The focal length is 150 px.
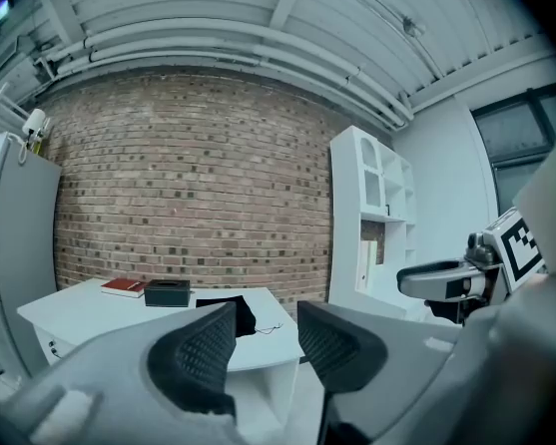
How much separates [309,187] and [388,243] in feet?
3.35

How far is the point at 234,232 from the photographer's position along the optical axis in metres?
0.92

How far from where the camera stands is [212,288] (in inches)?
32.55

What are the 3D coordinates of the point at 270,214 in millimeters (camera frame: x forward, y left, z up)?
(1013, 53, 58)

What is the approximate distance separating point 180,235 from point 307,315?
93.0 centimetres

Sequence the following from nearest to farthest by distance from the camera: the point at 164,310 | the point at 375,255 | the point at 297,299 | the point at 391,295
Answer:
the point at 164,310
the point at 391,295
the point at 375,255
the point at 297,299

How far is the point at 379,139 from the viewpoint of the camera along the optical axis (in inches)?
63.49

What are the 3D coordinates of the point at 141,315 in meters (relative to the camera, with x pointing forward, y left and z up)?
(0.395, 0.536, -0.368)

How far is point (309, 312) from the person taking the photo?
0.08 metres

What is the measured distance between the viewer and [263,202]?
1.00 meters

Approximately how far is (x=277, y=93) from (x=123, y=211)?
58.26 inches

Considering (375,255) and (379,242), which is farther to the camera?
(379,242)

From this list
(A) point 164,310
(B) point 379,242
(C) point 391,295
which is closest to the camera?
(A) point 164,310

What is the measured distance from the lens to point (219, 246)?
87.7 cm

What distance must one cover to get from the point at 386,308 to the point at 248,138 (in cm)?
135.8

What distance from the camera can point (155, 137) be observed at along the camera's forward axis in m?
0.74

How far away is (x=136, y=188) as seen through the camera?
2.277 ft

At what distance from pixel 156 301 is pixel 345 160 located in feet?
4.64

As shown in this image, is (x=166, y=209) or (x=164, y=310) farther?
(x=166, y=209)

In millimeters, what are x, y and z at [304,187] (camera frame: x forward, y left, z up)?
(1127, -204, 268)

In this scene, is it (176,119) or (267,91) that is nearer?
(176,119)

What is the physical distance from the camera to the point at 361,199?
3.001 ft

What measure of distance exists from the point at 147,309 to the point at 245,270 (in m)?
0.59
